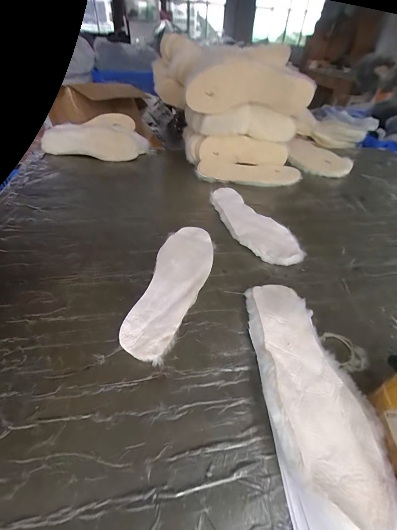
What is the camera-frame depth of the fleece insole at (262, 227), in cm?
54.4
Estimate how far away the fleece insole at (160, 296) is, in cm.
41.0
